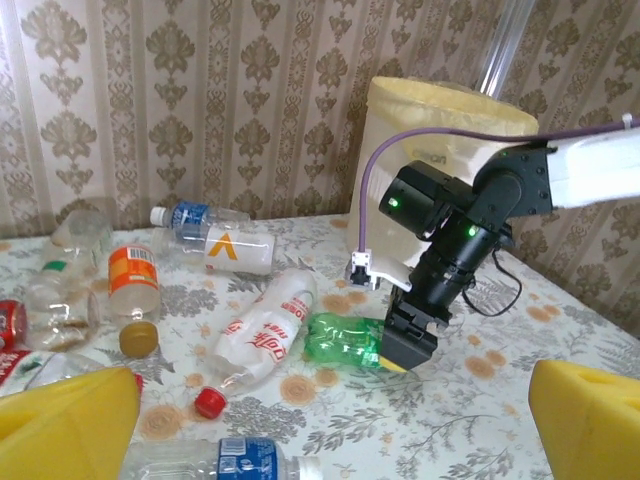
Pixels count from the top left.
> If someone wants the gripper to touch the loose-looking red cap located at (210, 404), which way, left or right, should they move it in the camera's view?
left
> Is the loose-looking red cap located at (210, 404) lost if only the left half of the frame is kept?
no
> Should a centred tool travel away from or towards the right side of the frame to grab the yellow cap located at (138, 337)?
away from
